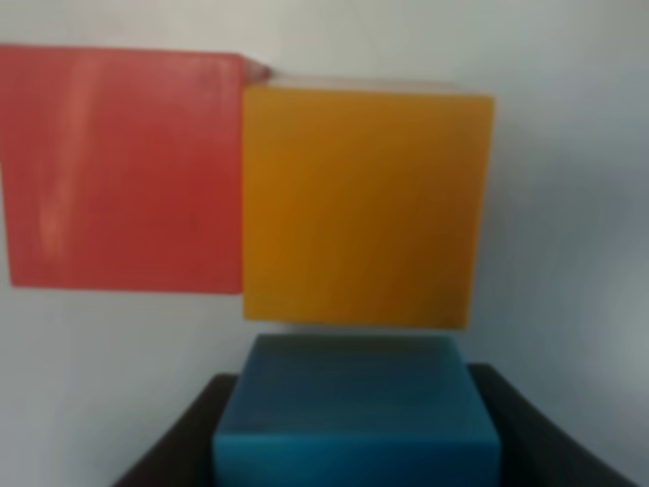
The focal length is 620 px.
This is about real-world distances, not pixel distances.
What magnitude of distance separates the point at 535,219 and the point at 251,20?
0.260 feet

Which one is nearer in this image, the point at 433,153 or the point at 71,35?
the point at 433,153

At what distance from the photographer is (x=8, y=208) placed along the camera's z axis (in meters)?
0.105

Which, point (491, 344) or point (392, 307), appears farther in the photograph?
point (491, 344)

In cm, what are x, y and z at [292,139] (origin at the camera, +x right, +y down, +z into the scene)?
(-0.5, -1.6, 9.7)

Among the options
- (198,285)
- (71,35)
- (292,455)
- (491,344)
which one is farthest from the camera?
(491,344)

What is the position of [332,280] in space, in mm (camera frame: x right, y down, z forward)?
(1, 6, 104)

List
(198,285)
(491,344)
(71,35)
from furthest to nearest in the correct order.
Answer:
(491,344)
(71,35)
(198,285)

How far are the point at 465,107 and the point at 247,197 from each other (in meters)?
0.037

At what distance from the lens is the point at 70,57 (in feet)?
0.321

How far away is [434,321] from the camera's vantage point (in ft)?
0.348

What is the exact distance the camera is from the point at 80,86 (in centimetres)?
9.9

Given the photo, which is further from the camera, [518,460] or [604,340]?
[604,340]

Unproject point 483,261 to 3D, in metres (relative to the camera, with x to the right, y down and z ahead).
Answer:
(0.038, 0.004, 0.150)

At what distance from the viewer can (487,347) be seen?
0.510ft

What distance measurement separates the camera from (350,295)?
10.5cm

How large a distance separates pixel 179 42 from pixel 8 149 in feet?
0.156

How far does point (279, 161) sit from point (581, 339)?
0.324 ft

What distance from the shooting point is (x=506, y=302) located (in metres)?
0.153

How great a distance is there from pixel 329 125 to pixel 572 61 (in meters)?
0.072

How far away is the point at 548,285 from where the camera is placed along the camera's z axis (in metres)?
0.152

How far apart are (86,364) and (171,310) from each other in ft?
0.084

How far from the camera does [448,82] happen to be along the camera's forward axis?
0.454 ft
